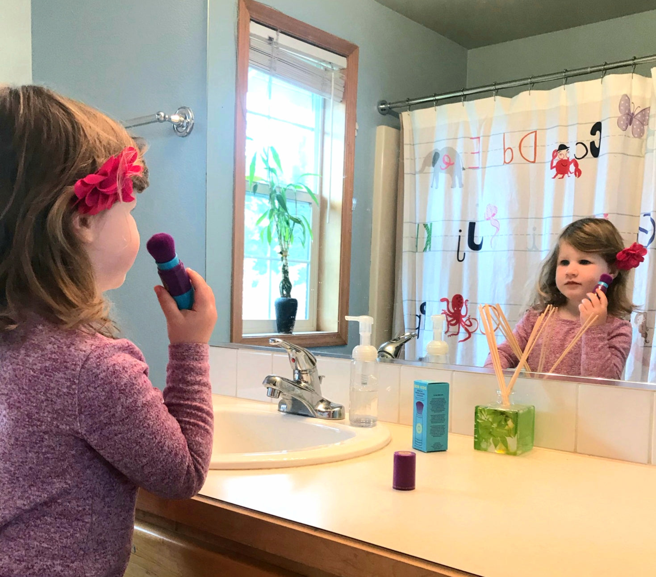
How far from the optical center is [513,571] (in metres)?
0.58

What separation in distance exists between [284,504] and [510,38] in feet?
3.10

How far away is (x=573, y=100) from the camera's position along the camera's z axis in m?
1.09

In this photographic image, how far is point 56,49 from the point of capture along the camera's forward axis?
1.49 metres

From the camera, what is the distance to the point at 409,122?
50.9 inches

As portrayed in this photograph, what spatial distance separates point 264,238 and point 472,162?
0.59 m

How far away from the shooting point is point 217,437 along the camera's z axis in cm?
126

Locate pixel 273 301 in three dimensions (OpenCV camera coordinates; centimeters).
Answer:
(-14, 3, 155)

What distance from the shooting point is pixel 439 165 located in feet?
4.10

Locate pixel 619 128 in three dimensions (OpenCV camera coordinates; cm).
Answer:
(50, -27, 105)

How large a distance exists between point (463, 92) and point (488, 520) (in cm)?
85

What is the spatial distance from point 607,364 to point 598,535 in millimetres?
423

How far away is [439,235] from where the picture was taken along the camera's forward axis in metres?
1.25

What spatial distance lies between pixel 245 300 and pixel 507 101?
80 centimetres

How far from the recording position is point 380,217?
134cm

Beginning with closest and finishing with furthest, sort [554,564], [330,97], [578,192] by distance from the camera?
[554,564]
[578,192]
[330,97]

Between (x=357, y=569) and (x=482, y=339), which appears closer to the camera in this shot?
(x=357, y=569)

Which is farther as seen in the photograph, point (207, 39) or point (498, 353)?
point (207, 39)

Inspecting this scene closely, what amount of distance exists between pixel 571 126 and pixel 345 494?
2.49 ft

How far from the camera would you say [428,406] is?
3.39 ft

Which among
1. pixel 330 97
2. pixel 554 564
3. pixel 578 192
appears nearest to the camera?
pixel 554 564

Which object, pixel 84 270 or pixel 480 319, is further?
pixel 480 319

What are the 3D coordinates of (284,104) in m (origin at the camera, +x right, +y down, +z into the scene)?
(-0.11, -0.47, 1.54)
